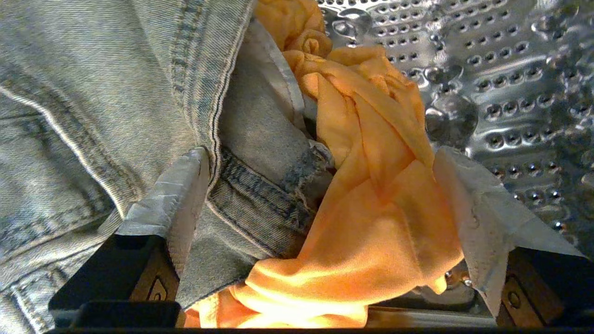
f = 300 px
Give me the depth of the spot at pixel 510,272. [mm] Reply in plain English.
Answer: About 72 millimeters from the camera.
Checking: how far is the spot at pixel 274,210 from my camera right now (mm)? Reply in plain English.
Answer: The spot at pixel 274,210 sits about 133 millimeters away.
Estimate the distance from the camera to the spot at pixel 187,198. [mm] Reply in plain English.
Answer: 94 millimeters.
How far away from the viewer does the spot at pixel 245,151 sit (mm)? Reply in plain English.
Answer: The camera is 136 millimeters from the spot at pixel 245,151.
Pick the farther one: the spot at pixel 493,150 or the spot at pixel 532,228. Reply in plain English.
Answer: The spot at pixel 493,150 is further away.
